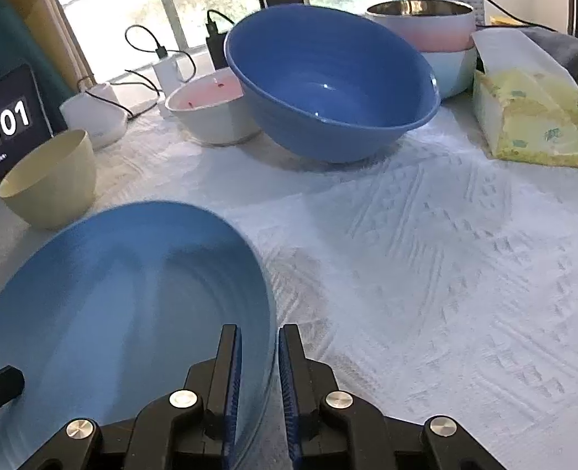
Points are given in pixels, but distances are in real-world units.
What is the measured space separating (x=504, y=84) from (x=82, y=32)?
7.183ft

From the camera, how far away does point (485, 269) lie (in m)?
0.179

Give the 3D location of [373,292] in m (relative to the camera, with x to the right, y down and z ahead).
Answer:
(0.048, 0.032, 0.187)

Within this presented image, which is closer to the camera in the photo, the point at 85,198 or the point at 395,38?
the point at 395,38

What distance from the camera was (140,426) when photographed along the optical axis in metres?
0.063

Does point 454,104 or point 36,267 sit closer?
point 36,267

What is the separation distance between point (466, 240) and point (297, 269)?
0.365 feet

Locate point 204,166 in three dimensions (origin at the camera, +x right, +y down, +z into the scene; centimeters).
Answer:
(-8.1, -6.7, 31.9)

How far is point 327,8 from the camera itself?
26.0cm

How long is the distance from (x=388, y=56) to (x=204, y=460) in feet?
1.021

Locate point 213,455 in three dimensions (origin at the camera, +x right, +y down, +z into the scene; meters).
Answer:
(-0.016, 0.049, 0.062)

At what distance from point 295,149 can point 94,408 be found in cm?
21.4

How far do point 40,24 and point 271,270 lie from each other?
1.717 feet

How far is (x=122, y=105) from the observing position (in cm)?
48.5

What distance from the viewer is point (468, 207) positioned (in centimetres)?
21.6

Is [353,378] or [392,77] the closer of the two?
[353,378]

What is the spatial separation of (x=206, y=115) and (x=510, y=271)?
0.893ft

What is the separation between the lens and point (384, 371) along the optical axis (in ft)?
0.502

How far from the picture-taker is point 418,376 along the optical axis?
14.7 cm

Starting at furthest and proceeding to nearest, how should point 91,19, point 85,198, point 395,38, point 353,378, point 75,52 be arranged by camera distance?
point 91,19 > point 75,52 > point 85,198 > point 395,38 > point 353,378

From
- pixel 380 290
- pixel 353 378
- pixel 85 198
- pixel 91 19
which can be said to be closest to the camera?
pixel 353 378

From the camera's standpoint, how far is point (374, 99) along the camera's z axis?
28.5 cm

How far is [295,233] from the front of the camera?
0.232 m
